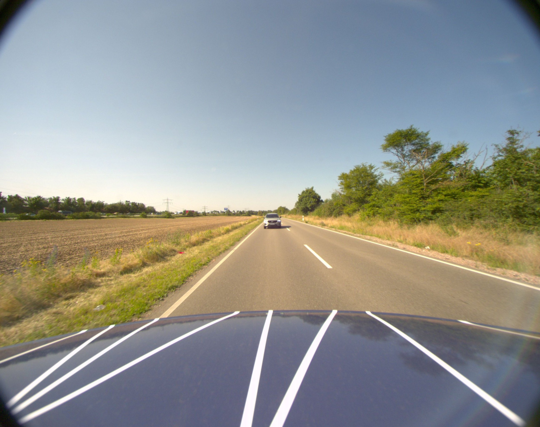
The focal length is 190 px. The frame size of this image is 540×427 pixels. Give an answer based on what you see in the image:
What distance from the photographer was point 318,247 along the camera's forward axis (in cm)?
907

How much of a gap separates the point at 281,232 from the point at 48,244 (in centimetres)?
1682

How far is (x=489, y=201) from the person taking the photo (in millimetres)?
8225

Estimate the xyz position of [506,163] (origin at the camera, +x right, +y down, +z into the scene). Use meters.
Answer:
(11.48, -2.54, 9.26)

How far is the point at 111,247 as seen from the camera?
11637mm

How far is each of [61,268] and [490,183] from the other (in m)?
20.7

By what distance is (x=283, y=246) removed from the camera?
9541 mm

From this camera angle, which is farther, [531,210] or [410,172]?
[410,172]

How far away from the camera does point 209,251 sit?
29.5 ft

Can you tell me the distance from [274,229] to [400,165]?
1176cm

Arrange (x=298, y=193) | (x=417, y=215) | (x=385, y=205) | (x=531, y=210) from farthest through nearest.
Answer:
(x=298, y=193)
(x=385, y=205)
(x=417, y=215)
(x=531, y=210)

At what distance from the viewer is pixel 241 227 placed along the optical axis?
23.9 m

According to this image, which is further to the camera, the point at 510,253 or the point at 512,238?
the point at 512,238

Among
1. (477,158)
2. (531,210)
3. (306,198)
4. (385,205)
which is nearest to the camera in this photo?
(531,210)

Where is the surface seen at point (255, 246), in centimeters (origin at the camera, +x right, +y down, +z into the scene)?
(-80, 161, 979)

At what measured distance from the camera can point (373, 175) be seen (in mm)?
20571

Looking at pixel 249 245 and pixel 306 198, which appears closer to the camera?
pixel 249 245

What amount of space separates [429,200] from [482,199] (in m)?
2.40

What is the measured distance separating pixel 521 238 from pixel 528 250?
197cm

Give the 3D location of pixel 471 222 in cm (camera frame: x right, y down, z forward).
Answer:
(946, 35, 894)

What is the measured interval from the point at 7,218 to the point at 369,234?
92.0 m

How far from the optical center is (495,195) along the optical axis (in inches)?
354

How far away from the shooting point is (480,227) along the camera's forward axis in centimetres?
794
